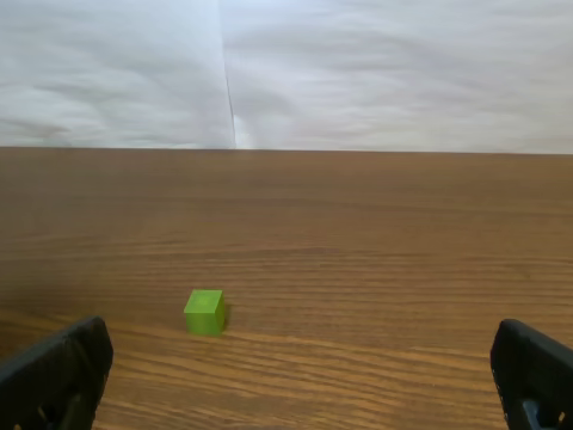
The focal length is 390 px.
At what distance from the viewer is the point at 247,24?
56.7 centimetres

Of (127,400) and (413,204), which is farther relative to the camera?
(413,204)

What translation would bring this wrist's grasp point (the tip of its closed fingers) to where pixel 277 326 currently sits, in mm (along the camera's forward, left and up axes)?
(235, 11, -64)

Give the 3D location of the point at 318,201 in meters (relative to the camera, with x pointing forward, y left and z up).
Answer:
(0.512, -0.042, 0.018)

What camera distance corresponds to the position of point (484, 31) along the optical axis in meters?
0.514

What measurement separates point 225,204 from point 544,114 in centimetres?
47.8

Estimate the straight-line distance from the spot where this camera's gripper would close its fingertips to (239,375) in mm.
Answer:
217

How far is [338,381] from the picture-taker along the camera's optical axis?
282 mm

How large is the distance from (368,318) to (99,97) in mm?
595

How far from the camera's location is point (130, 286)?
0.393m

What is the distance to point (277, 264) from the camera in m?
0.406

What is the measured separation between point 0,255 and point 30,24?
1.311ft

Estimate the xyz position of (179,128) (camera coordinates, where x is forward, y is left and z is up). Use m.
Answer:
(0.679, 0.183, 0.149)

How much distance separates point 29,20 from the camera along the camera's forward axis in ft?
2.066

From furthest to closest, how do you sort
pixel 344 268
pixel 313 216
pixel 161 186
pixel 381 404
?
1. pixel 161 186
2. pixel 313 216
3. pixel 344 268
4. pixel 381 404

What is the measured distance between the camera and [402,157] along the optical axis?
610 mm

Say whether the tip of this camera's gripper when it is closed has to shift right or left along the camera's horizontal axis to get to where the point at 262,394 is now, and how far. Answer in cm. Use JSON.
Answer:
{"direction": "left", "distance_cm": 2.1}

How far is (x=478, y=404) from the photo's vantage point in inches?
10.17

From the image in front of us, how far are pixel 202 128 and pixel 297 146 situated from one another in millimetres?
166

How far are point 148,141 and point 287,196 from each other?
32.3cm

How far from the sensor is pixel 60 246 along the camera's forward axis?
46.2 cm

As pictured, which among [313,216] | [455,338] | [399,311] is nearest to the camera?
[455,338]

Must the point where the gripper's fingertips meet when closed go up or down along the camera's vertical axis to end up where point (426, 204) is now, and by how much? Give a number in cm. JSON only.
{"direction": "up", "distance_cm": 4.4}

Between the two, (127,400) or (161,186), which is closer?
(127,400)

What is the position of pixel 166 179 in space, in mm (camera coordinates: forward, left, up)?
(595, 180, 53)

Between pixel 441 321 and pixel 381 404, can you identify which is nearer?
pixel 381 404

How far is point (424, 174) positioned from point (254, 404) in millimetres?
405
